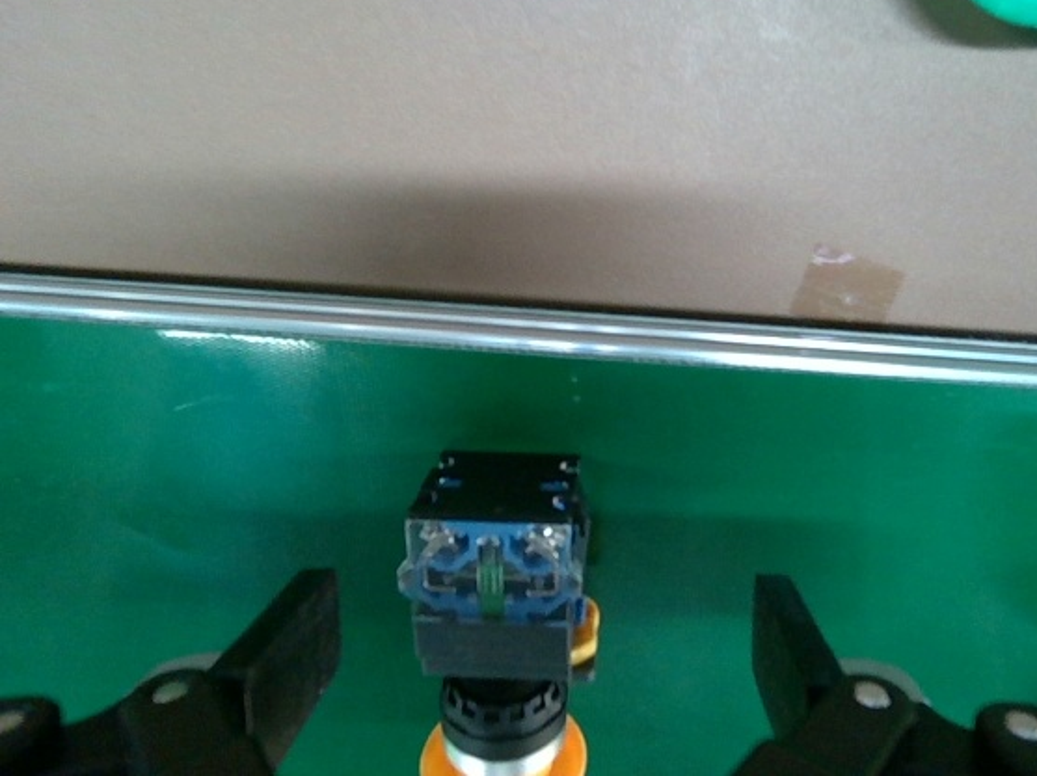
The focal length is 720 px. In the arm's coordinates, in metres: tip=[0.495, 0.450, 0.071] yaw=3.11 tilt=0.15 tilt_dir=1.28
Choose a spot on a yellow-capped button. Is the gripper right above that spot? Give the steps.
Yellow-capped button: pixel (494, 598)
Where the gripper would land: (553, 594)
Offset right in the picture ≈ -0.011 m
Offset up in the picture ≈ 0.006 m
Picture right, in the arm's axes = (cos(yaw), sin(yaw)) = (cos(3.11), sin(3.11)) = (-1.000, 0.032)
Picture up, in the arm's axes = (-sin(yaw), cos(yaw)) = (-0.032, -1.000)
Move = offset right × picture right + offset up × picture up = -0.011 × (-1.000, 0.032) + 0.006 × (-0.032, -1.000) = (0.011, -0.006) m
Goal = tip + move = (0.495, 0.450) + (0.011, -0.006) = (0.506, 0.444) m
Distance to move = √(0.011² + (-0.006)²) = 0.013 m
Lined up (within 0.02 m)? 0.013 < 0.02, so yes
